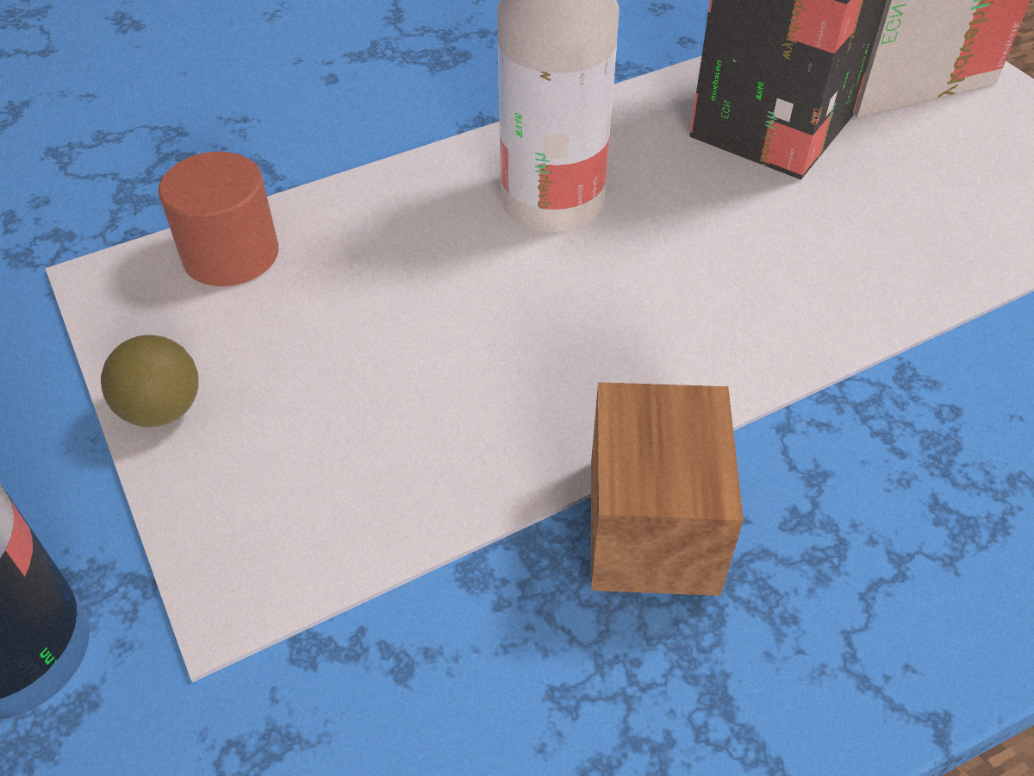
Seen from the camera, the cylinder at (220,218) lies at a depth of 0.47 metres.
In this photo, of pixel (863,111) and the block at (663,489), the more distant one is pixel (863,111).
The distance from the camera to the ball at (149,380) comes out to 0.42 metres.
